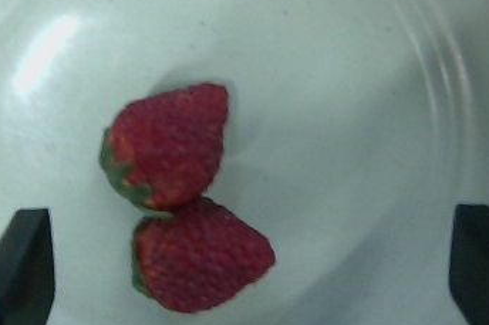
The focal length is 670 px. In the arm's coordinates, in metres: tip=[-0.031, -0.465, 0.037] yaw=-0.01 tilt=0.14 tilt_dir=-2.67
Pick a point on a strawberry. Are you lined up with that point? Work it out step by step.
Strawberry: pixel (198, 254)
Spot straight below the gripper: (257, 174)
Error right in the image ≈ -0.014 m
Error up in the image ≈ -0.013 m
Image right, in the arm's axes = (cos(yaw), sin(yaw)) = (cos(-0.01), sin(-0.01)) = (1.000, -0.010)
Image up, in the arm's axes = (-sin(yaw), cos(yaw)) = (0.010, 1.000)
Move = error right * image right + error up * image up = -0.014 * (1.000, -0.010) + (-0.013) * (0.010, 1.000) = (-0.014, -0.013) m
Target = tip + move = (-0.031, -0.465) + (-0.014, -0.013) = (-0.045, -0.478) m
Distance to move = sqrt((-0.014)^2 + (-0.013)^2) = 0.019 m
Lined up (within 0.02 m)? 0.019 < 0.02, so yes
